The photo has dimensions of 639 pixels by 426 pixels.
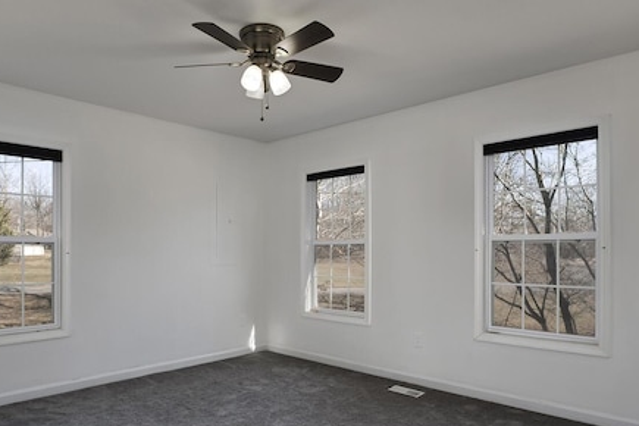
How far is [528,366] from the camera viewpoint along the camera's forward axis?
3.68 metres

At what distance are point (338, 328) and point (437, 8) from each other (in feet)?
10.4

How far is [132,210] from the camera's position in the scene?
4.42 metres

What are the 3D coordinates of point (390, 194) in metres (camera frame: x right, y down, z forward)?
(0.65, -0.16, 4.58)

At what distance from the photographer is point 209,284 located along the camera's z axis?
504cm

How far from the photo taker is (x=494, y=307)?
4.02 meters

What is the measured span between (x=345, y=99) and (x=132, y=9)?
6.62ft

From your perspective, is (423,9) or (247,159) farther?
(247,159)

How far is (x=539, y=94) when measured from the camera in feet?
12.4

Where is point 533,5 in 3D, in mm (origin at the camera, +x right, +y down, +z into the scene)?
(1133, -1100, 2738)

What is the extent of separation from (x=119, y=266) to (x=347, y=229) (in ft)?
7.47

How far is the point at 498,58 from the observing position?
11.2 ft

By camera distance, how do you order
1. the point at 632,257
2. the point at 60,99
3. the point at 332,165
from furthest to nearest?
1. the point at 332,165
2. the point at 60,99
3. the point at 632,257

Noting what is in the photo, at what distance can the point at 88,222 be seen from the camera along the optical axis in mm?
4085

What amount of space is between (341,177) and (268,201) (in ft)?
3.46

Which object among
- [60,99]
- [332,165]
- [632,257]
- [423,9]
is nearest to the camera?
[423,9]

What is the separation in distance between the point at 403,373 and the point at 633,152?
2475 mm

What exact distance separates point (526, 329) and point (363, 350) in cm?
150

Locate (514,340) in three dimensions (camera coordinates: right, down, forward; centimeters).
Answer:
(150, 99, 378)

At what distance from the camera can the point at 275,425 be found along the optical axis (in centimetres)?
321

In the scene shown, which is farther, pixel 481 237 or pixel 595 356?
pixel 481 237

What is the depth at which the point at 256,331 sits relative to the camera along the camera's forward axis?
18.0ft

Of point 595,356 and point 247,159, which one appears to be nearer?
point 595,356
